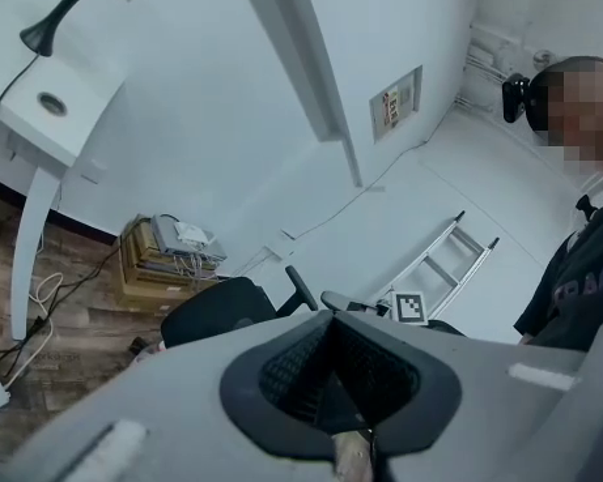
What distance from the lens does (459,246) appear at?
4.436ft

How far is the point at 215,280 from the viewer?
1.18 meters

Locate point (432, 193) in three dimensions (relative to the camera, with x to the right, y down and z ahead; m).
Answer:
(1.167, -0.404, 1.507)

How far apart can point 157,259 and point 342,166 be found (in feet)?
4.30

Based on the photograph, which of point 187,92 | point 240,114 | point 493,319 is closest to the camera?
point 187,92

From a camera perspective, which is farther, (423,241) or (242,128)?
(423,241)

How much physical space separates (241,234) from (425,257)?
54.91 inches

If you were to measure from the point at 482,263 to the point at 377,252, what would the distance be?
856 mm

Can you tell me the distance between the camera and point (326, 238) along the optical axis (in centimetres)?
173.2

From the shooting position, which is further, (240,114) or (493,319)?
(493,319)

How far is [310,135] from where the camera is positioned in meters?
1.12

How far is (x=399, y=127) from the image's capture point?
1.31 m

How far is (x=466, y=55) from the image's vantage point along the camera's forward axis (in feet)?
3.09

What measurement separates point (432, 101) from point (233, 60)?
1655mm

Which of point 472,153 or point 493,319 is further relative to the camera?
point 472,153

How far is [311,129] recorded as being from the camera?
108.7cm

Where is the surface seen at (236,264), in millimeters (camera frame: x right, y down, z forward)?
(-520, 191, 1575)

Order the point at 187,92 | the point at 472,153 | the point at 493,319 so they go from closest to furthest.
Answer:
the point at 187,92, the point at 493,319, the point at 472,153

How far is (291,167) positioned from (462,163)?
5.433 feet

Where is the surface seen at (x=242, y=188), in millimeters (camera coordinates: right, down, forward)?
(-358, -307, 1155)

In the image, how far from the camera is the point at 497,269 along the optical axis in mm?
1173

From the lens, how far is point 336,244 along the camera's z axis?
5.542ft

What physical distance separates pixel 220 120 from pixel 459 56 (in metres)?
2.00
